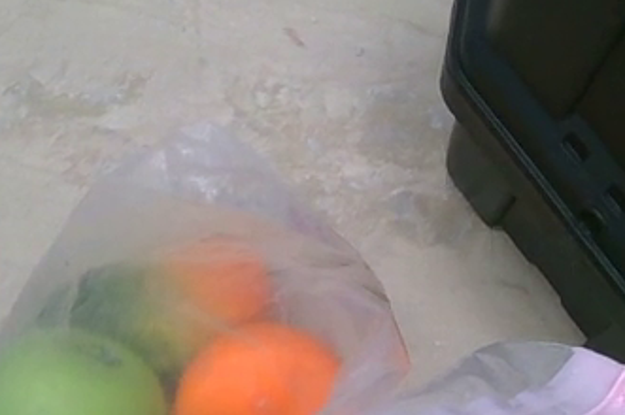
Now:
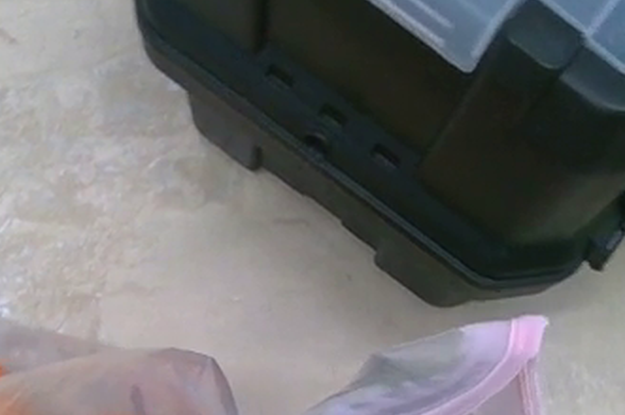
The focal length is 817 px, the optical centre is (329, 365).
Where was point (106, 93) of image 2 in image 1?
[371, 114]
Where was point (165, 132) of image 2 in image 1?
[415, 166]
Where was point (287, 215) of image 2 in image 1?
[509, 278]
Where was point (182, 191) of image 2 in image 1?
[415, 226]
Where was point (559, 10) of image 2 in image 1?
out of view
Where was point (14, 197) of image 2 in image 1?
[258, 186]
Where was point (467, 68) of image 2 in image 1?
out of view
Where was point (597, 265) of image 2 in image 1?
out of view
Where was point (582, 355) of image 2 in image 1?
out of view
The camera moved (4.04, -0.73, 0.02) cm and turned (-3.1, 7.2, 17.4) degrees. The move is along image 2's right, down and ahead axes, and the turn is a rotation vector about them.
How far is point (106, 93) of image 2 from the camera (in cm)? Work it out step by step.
In image 1: (371, 114)
Lens distortion: small
Corrected for the turn = (371, 114) rotated by (3.1, -7.2, -17.4) degrees = (184, 78)
Disparity in x = 184 − 106 = 78 px
Pixels from centre = 184 − 329 = -145 px
Depth = (focal length × move right − pixels from centre × move ahead) ÷ disparity = (817 × 4.04 − (-145) × 0.02) ÷ 78 = (3300.68 − (-2.9)) ÷ 78 = 3303.58 ÷ 78 = 42.4 cm
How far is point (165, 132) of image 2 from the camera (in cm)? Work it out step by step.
In image 1: (415, 166)
Lens distortion: small
Corrected for the turn = (415, 166) rotated by (3.1, -7.2, -17.4) degrees = (243, 118)
Disparity in x = 243 − 165 = 78 px
Pixels from centre = 243 − 329 = -86 px
Depth = (focal length × move right − pixels from centre × move ahead) ÷ disparity = (817 × 4.04 − (-86) × 0.02) ÷ 78 = (3300.68 − (-1.72)) ÷ 78 = 3302.4 ÷ 78 = 42.3 cm
